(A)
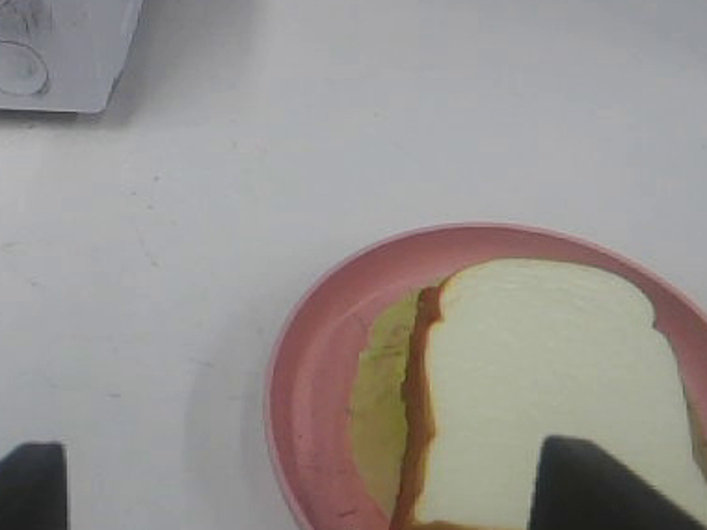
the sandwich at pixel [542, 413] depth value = 36 cm.
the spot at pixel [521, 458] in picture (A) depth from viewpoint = 35 cm.
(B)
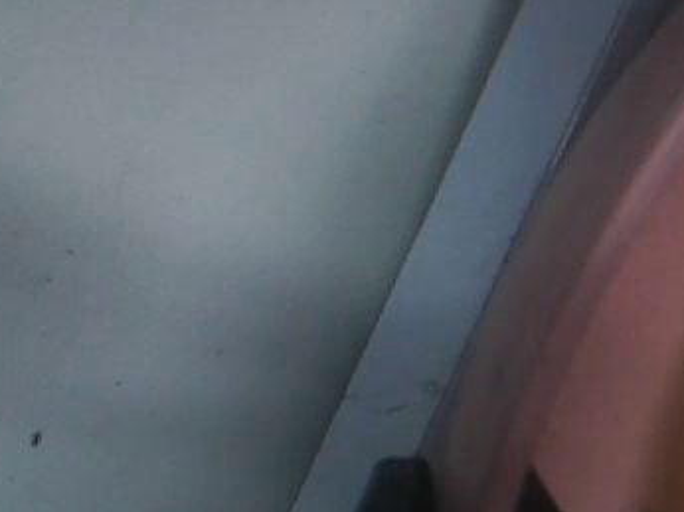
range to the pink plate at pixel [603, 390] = 12 cm.
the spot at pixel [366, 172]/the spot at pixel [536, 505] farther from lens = The spot at pixel [366, 172].
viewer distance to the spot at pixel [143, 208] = 19 cm.
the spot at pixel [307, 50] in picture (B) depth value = 19 cm.
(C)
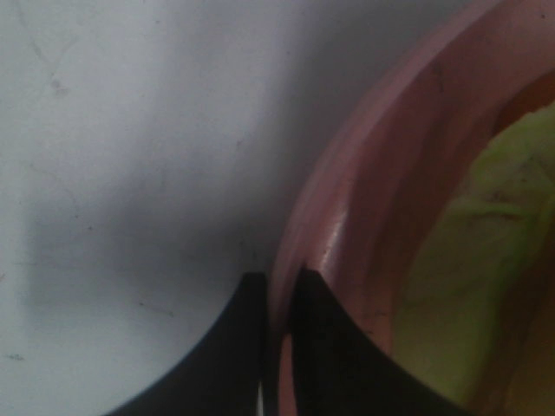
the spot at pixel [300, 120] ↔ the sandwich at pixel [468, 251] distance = 5 cm.
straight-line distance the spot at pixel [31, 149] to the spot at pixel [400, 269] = 10 cm.
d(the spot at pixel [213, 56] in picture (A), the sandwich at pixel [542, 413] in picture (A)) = 34 cm.
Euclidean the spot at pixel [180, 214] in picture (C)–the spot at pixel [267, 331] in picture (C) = 4 cm.
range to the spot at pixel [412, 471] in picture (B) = 11 cm.
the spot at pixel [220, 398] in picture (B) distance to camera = 20 cm.
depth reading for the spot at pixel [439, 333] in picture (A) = 38 cm.
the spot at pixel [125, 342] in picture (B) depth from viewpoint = 19 cm.
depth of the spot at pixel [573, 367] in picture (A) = 38 cm.
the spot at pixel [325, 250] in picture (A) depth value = 48 cm.
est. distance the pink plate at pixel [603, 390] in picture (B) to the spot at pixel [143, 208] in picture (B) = 10 cm.
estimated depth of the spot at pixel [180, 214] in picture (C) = 12 cm.
